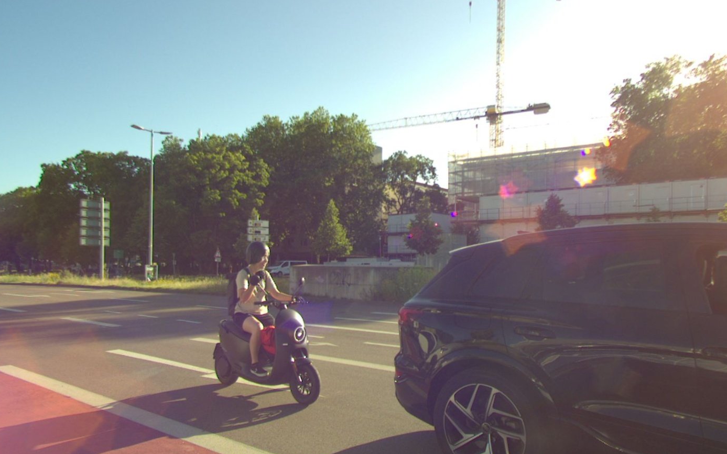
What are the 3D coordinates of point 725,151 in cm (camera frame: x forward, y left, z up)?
(5874, -3969, 800)

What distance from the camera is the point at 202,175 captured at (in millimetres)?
64342

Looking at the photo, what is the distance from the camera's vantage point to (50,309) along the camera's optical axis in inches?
652

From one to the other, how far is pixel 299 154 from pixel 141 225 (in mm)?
28568

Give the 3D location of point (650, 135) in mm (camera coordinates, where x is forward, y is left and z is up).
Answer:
(52200, -28054, 8671)

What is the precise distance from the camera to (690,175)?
49161 millimetres

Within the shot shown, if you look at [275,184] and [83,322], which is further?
[275,184]

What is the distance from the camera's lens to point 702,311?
2.77 meters

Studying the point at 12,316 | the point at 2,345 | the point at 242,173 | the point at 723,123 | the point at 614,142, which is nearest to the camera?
the point at 2,345

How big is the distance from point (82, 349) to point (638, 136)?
58.5 meters

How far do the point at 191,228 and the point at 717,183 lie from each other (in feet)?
174

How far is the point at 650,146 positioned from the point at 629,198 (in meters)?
9.61

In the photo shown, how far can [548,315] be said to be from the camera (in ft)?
10.1

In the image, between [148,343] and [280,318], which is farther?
[148,343]

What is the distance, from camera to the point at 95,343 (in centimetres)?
945

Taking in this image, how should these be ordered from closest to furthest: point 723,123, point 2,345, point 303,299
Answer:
1. point 303,299
2. point 2,345
3. point 723,123

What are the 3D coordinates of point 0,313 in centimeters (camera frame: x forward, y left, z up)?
(1545, 1094, -255)

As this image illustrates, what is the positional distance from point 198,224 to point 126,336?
56.6 meters

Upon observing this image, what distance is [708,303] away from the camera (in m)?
2.67

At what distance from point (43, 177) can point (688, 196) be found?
272 feet

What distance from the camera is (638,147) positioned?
5435cm

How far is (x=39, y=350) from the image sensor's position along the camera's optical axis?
341 inches

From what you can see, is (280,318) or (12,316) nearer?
(280,318)
